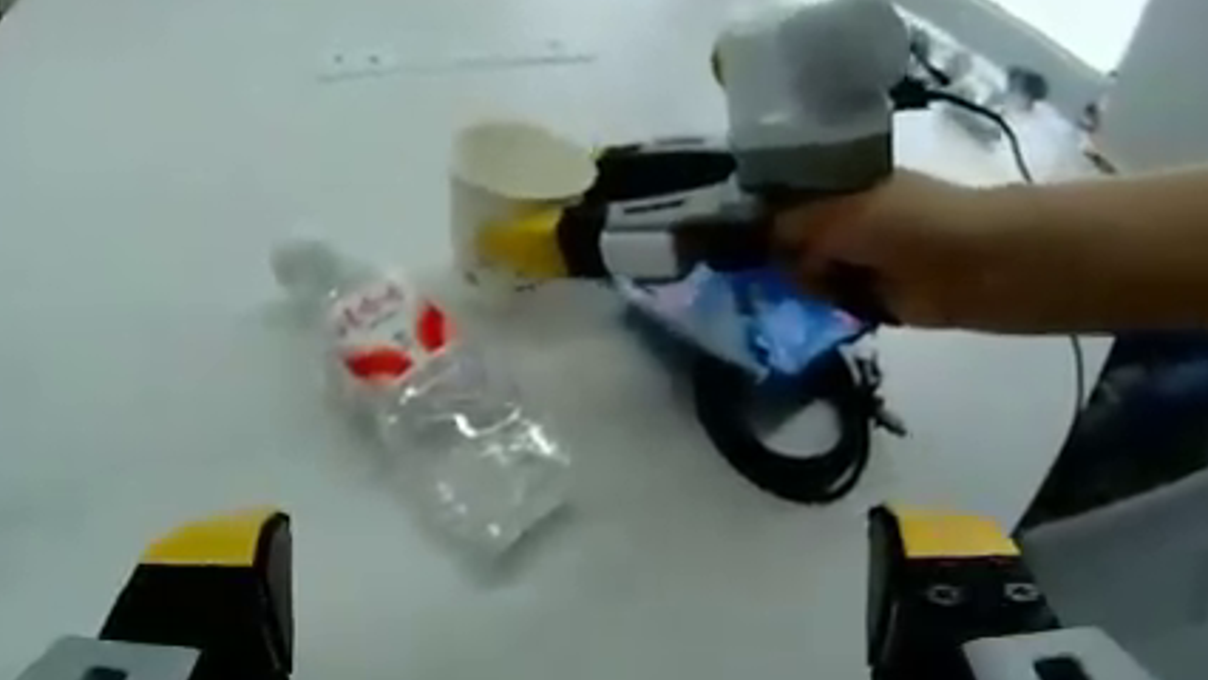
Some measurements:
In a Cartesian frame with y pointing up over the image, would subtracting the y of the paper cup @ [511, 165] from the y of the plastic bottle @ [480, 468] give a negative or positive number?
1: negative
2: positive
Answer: 1: negative
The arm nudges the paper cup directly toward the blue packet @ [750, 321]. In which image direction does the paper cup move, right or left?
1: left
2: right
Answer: 2: right
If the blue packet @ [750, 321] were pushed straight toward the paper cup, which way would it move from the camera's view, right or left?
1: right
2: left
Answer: 2: left
